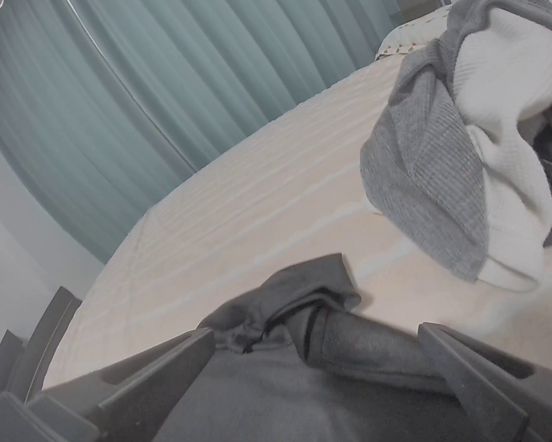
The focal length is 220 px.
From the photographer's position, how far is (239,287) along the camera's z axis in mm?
233

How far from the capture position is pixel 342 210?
0.727 feet

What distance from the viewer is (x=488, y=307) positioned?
84 mm

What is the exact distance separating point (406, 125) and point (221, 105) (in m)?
1.333

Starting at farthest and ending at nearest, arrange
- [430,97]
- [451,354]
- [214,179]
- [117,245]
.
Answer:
[117,245] > [214,179] > [430,97] > [451,354]

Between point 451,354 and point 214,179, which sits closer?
point 451,354

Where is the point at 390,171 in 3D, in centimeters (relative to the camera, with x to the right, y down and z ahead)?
(8.6, -3.8, 15.3)

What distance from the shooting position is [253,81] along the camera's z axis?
1.156 meters

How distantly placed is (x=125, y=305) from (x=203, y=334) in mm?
458

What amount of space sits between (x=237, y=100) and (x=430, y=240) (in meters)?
1.356

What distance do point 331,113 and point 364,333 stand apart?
53.4 cm

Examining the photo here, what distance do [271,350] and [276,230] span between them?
0.144 m

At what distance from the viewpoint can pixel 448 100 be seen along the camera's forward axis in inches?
4.25

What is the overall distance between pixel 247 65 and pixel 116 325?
1.294 m

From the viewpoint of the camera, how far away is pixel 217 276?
278 mm

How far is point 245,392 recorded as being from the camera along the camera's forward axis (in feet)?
0.441

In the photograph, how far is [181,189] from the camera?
3.510 feet

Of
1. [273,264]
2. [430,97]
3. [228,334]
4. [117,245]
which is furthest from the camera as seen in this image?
[117,245]

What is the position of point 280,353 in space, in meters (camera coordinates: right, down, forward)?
(0.001, 0.094, 0.147)

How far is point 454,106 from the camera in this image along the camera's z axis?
0.104 metres

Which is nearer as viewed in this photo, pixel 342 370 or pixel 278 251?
pixel 342 370

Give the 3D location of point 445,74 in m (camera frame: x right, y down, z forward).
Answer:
(0.125, -0.113, 0.121)

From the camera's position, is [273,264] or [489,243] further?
[273,264]
